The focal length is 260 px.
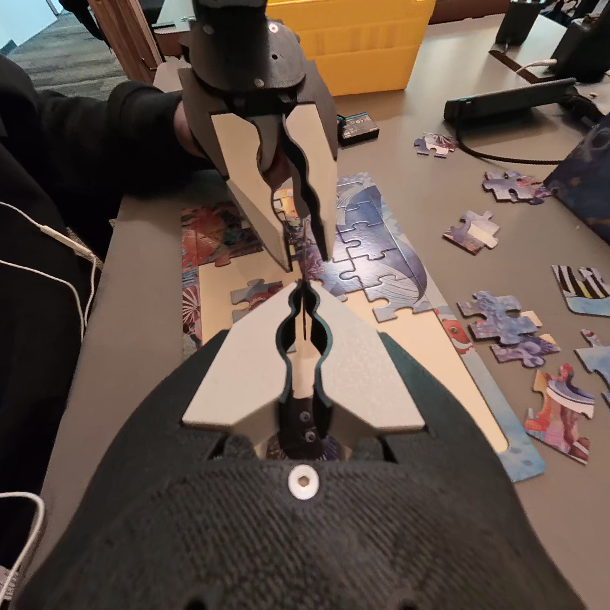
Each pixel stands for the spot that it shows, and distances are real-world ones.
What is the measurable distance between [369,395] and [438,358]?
0.470 ft

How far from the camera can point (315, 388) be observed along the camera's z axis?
0.076m

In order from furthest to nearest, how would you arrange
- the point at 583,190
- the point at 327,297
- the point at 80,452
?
the point at 583,190 > the point at 80,452 > the point at 327,297

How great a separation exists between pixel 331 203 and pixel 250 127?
6.8cm

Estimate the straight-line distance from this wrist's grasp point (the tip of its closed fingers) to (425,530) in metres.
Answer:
0.123

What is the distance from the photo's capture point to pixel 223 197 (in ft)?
0.961

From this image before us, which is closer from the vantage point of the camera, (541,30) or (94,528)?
(94,528)

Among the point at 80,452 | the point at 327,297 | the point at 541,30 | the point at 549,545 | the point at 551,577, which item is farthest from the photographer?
the point at 541,30

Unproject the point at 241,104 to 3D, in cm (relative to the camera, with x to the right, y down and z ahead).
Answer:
(-3.9, -12.4, 15.9)

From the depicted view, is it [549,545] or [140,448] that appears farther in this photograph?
[549,545]

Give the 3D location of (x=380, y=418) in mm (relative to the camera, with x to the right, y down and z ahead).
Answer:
(19, 29, 66)

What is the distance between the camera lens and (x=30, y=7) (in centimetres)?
294.5

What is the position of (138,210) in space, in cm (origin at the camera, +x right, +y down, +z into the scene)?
(-18.9, -10.7, 29.0)

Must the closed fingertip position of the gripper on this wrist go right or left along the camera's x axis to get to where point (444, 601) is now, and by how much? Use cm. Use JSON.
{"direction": "right", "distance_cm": 2.0}

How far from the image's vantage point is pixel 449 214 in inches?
10.31

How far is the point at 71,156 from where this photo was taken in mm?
272

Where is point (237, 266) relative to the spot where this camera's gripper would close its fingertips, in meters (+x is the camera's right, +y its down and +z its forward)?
(-0.064, -0.023, 0.090)

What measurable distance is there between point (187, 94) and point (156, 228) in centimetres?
15.6

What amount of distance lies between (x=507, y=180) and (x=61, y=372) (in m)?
0.450

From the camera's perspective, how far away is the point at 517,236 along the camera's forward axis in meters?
0.244

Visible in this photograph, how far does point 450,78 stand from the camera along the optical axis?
40.5 cm

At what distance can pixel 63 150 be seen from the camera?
26.9 cm

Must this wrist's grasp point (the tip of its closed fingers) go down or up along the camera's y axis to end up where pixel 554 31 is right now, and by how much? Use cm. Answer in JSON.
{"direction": "up", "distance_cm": 48.7}

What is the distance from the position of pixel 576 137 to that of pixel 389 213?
0.272 metres

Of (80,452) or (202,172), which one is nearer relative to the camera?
(80,452)

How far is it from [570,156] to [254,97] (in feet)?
0.989

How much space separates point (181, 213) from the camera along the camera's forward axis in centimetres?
28.4
